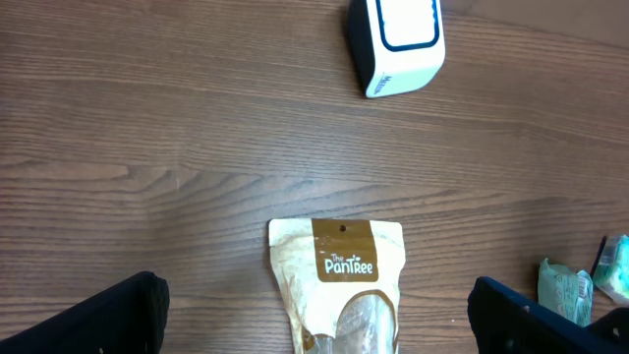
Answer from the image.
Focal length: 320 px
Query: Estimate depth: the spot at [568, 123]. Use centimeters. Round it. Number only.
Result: 47
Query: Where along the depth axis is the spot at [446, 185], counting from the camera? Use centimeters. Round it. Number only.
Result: 40
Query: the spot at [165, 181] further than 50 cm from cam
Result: No
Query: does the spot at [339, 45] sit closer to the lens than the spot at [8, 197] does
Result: No
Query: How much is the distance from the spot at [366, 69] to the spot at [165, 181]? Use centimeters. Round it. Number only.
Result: 25
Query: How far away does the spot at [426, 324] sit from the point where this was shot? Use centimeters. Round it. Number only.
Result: 36
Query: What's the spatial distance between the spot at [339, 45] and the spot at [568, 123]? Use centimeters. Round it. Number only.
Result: 36
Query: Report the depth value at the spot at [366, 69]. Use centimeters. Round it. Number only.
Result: 36
